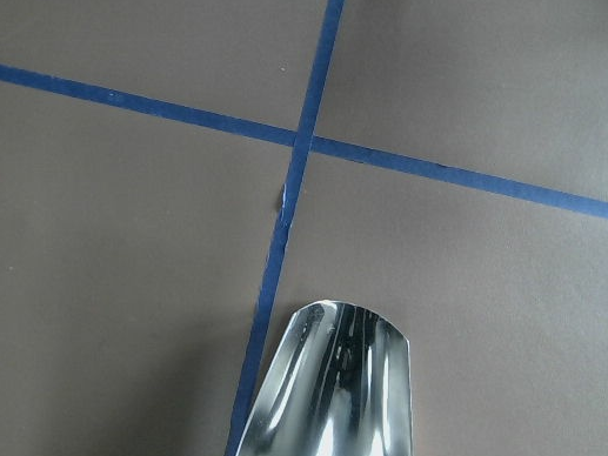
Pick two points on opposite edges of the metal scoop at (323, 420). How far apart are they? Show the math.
True span: about 9.6 cm
Opposite edges: (248, 420), (411, 420)
Span in the image = 411 - 248 = 163 px
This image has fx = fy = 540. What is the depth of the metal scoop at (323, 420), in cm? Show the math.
Distance from the camera = focal length * true span / span in the image = 540 * 9.6 / 163 = 31.8 cm
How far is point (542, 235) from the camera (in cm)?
34.2
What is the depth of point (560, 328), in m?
0.34
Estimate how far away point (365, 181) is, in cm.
34.1
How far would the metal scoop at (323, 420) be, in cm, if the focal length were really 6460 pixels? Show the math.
Distance from the camera = focal length * true span / span in the image = 6460 * 9.6 / 163 = 380.5 cm
